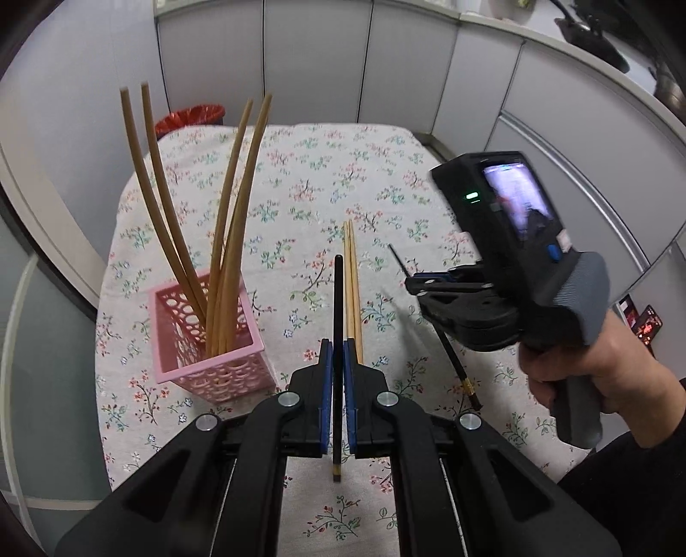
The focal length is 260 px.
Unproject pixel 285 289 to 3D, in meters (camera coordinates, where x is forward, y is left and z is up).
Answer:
(0.289, 0.059, -0.007)

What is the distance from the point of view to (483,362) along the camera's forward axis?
0.25 m

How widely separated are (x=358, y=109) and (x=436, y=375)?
3.595 ft

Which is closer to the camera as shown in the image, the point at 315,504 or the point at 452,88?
the point at 315,504

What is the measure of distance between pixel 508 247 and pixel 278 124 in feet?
3.57

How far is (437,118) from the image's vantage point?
40.61 inches

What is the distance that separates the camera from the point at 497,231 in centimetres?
11.0

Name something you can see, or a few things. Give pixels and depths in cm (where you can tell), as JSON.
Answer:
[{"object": "pink perforated holder", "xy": [206, 339], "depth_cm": 18.9}, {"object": "floral tablecloth", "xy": [300, 189], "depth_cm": 38.8}, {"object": "black chopstick", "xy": [338, 300]}, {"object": "red bin", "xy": [191, 118], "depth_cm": 69.9}]

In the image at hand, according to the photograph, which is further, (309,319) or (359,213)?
(359,213)

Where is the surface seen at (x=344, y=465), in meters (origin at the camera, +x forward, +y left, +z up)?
(0.188, -0.005, -0.157)

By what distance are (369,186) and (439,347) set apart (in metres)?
0.27

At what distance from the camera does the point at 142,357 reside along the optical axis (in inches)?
8.68

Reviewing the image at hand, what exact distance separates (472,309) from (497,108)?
98.1 centimetres

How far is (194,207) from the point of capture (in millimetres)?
349

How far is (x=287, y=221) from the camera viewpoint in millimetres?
347

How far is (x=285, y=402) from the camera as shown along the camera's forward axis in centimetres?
7.5

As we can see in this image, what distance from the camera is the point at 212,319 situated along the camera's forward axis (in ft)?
0.60

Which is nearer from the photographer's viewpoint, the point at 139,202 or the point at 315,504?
the point at 315,504
